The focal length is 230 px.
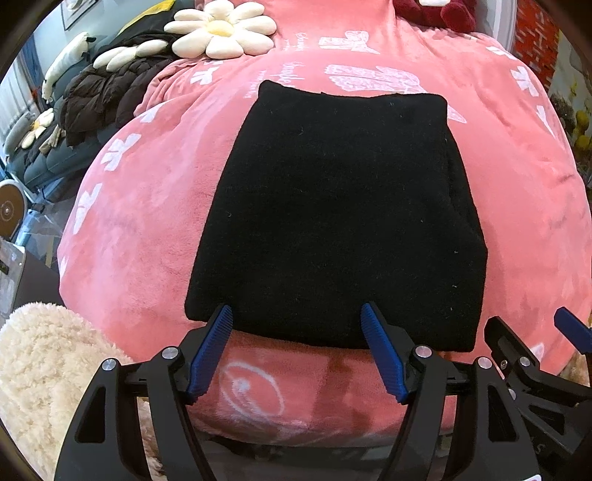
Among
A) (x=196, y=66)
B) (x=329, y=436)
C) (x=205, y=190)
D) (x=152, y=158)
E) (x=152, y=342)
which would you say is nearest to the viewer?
(x=329, y=436)

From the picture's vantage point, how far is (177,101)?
1.333ft

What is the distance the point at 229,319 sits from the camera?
114mm

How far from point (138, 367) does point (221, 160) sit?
0.220m

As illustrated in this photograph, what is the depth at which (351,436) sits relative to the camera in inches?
4.61

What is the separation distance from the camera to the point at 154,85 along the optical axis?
52.3 cm

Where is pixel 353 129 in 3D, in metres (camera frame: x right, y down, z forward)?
(0.044, -0.093, 0.161)

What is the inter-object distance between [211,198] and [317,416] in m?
0.203

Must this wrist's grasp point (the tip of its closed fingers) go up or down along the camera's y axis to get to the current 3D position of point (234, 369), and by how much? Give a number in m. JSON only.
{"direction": "down", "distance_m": 0.052}

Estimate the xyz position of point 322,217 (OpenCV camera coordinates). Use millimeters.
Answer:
(15, -18, 139)

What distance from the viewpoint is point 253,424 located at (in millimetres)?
127

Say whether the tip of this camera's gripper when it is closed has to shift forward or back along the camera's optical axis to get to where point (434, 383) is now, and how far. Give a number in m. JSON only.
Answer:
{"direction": "back", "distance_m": 0.077}

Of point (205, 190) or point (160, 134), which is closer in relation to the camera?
point (205, 190)

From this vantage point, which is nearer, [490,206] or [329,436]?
[329,436]

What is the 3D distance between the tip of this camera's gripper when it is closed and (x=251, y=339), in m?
0.048

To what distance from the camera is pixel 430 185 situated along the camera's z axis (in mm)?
136

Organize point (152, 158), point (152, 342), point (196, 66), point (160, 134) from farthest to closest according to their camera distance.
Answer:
point (196, 66) > point (160, 134) > point (152, 158) > point (152, 342)

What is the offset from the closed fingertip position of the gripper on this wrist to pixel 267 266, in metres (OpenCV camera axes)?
(-0.017, -0.024, 0.000)

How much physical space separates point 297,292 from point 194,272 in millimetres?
64

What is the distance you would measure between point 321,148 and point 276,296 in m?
0.105

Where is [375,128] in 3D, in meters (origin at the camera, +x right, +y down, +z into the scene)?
(0.063, -0.096, 0.160)

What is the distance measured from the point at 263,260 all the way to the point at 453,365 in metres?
0.111

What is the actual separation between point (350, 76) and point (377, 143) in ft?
0.984

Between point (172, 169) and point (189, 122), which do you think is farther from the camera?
point (189, 122)

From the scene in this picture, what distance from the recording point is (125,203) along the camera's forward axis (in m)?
0.245

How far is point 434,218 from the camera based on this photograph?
0.129 m

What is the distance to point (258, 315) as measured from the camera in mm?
124
